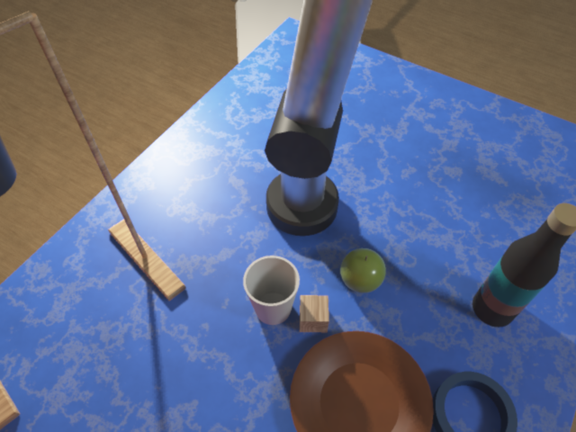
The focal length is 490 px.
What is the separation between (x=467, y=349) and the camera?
66.1cm

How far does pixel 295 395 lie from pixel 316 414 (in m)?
0.03

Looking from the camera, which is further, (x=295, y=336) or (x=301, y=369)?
(x=295, y=336)

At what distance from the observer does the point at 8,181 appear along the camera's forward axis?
0.44 meters

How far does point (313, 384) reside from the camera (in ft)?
2.05

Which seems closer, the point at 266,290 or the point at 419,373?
the point at 419,373

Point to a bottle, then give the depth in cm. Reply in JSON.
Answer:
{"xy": [526, 268], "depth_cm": 56.4}

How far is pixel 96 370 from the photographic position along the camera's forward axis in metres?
0.65

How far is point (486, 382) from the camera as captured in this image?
611 millimetres

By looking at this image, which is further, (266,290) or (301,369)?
(266,290)

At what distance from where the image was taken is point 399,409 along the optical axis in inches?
24.11

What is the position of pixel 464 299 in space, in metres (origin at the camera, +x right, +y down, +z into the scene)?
(0.256, 0.121, 0.704)

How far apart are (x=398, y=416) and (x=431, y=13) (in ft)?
8.23

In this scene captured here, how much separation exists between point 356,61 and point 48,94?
5.789 feet

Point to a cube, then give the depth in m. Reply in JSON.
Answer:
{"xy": [314, 313], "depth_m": 0.651}

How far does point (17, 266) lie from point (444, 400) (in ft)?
5.30

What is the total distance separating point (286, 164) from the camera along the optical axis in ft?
2.12

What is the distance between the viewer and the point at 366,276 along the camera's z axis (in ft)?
2.19

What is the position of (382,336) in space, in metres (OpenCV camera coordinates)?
(0.126, 0.160, 0.651)
